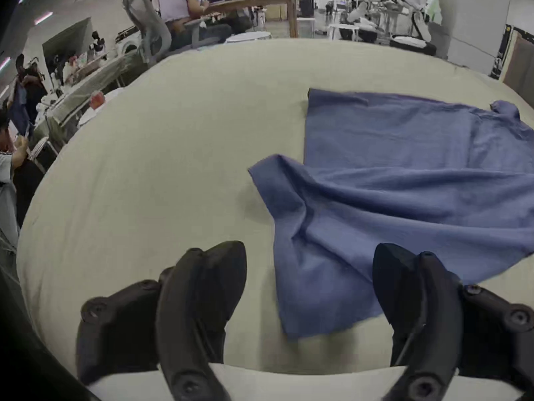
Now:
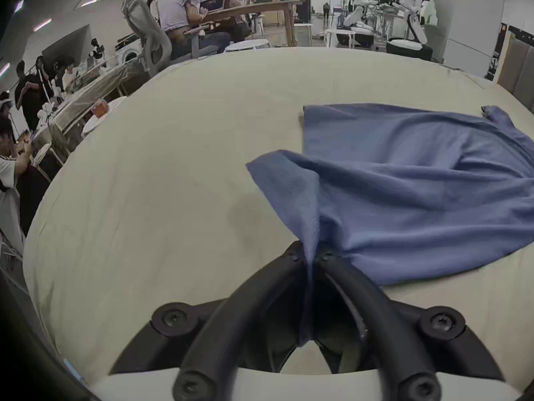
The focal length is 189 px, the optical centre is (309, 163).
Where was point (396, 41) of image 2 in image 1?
[399, 37]
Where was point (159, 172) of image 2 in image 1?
[147, 165]
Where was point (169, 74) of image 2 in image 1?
[167, 65]
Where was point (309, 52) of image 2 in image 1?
[312, 44]
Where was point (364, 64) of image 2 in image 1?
[369, 57]
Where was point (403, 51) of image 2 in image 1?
[408, 47]
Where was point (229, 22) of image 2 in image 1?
[231, 14]
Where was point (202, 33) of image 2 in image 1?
[203, 24]
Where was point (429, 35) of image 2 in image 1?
[433, 33]
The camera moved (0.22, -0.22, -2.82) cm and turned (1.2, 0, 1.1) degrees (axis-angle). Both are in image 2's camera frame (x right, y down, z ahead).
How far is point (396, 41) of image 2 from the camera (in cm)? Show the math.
Match in image 1: (399, 37)
Lens distortion: too large to triangulate
Depth by eye ~ 224.6 cm
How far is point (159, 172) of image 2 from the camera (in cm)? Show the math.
Match in image 1: (147, 165)
Lens distortion: too large to triangulate
Depth by eye ~ 22.9 cm
